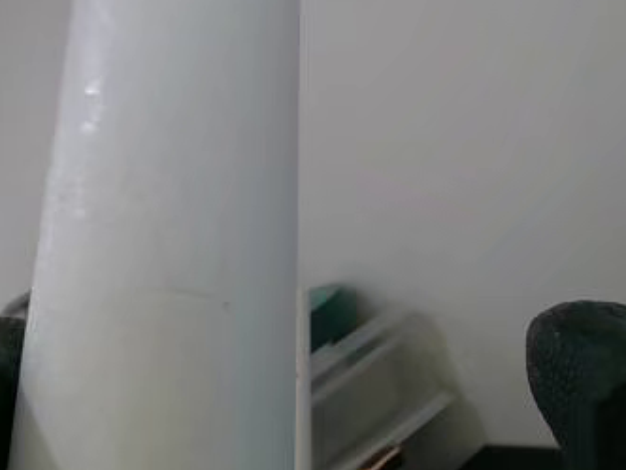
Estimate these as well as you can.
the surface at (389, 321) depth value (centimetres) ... 102
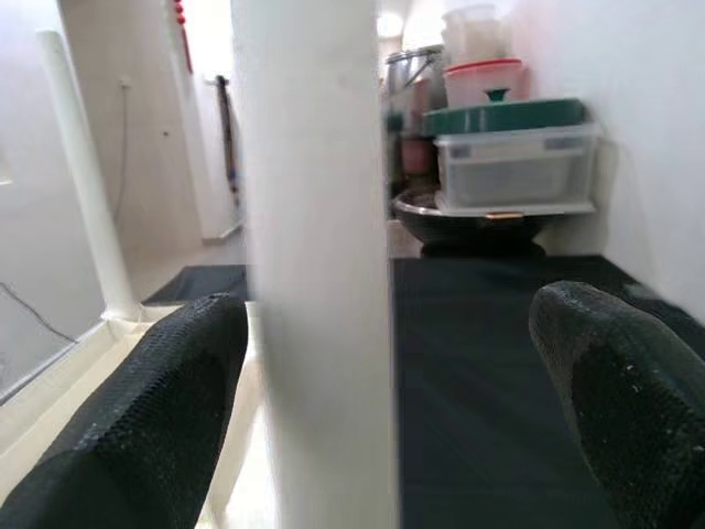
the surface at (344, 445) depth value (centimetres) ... 9
